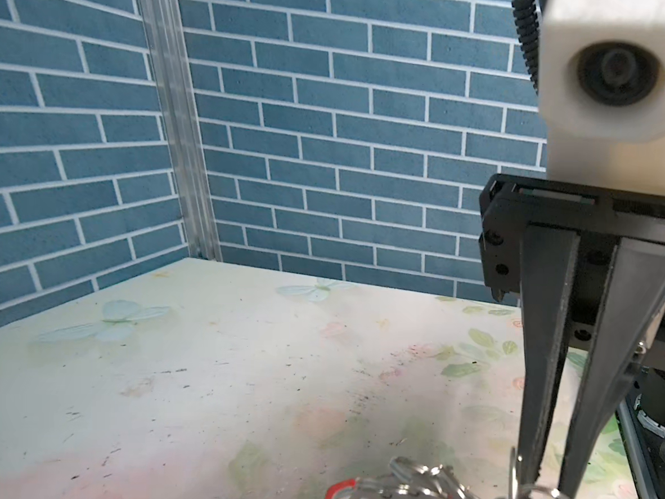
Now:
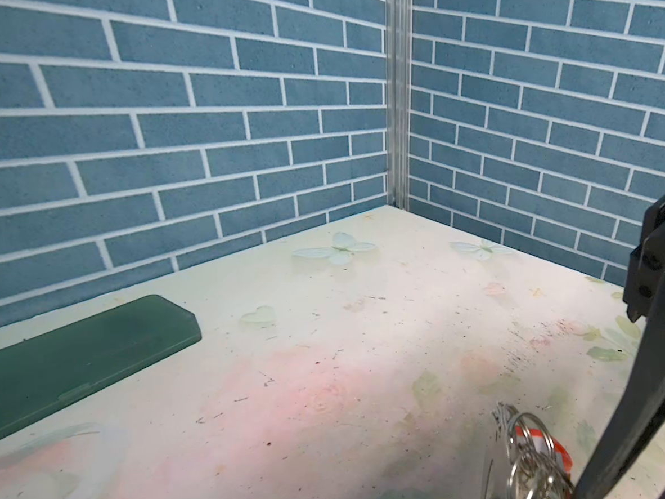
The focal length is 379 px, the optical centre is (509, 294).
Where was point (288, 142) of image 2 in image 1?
[6, 195]
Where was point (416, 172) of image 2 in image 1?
[224, 215]
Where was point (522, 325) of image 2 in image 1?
[368, 362]
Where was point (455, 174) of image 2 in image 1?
[274, 212]
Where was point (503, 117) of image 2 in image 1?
[319, 147]
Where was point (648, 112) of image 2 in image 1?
[464, 132]
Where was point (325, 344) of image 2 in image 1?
[90, 449]
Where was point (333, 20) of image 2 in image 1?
[60, 40]
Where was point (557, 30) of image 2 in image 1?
[360, 56]
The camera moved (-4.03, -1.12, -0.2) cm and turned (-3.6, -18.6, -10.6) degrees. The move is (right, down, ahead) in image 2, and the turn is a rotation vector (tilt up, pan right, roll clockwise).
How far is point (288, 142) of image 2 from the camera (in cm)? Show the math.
Match in image 1: (6, 195)
Lens distortion: small, but non-square pixels can throw off triangulation
Depth ~ 59.7 cm
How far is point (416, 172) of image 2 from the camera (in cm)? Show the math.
Match in image 1: (224, 215)
Lens distortion: small, but non-square pixels can throw off triangulation
Depth ~ 82.6 cm
